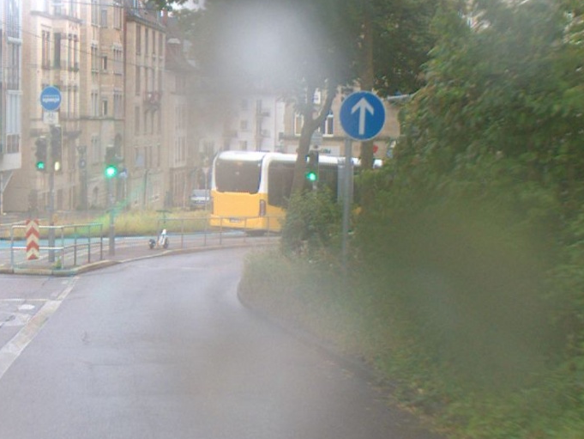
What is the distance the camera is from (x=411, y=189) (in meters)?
13.7

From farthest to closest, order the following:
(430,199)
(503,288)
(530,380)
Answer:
(430,199), (503,288), (530,380)

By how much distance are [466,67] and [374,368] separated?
10.4ft

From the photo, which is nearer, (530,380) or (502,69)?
(530,380)

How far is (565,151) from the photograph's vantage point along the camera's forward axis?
1092 centimetres

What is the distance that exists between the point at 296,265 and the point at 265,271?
1.52m

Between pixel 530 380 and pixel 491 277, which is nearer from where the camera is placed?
pixel 530 380

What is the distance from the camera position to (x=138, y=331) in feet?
58.3

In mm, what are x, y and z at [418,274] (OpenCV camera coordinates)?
(1254, 524, 14023)

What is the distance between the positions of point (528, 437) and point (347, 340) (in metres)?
6.21

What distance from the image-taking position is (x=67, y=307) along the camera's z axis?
21088mm

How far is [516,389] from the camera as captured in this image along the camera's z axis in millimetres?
9862

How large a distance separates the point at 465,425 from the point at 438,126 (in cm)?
336

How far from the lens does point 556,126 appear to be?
11142mm

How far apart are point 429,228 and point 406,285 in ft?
4.63

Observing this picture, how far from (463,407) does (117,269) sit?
79.1 feet

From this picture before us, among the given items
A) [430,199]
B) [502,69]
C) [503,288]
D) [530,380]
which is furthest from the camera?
[430,199]

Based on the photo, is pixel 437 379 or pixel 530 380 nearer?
pixel 530 380

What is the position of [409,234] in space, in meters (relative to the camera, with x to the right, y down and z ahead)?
(1.16, 0.15, 14.04)

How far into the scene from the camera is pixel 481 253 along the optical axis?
12.1m

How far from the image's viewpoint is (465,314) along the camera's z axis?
13.0 metres

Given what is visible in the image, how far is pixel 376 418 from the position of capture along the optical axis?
35.0 ft

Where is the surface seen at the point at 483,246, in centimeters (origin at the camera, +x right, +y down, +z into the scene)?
(160, 22, 1195)
